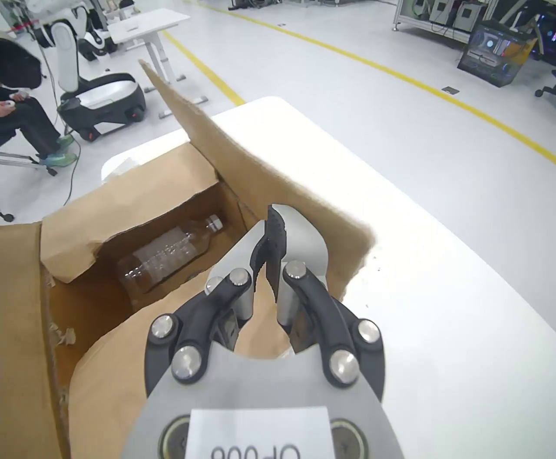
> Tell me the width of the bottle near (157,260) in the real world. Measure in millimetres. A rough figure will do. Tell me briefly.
Edge to edge, the bottle near (157,260) spans 64 millimetres.
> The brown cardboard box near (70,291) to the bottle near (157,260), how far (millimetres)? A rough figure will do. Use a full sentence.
The bottle near (157,260) lies at a distance from the brown cardboard box near (70,291) of about 114 millimetres.
